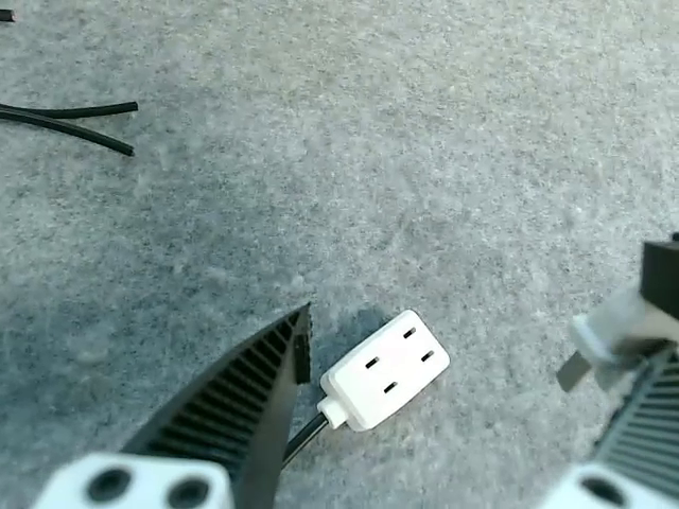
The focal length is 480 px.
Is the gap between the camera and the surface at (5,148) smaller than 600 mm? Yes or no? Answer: Yes.
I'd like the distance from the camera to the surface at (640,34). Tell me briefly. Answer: The z-distance from the camera to the surface at (640,34) is 12.2 in.
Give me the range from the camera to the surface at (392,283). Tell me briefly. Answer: The z-distance from the camera to the surface at (392,283) is 10.1 in.
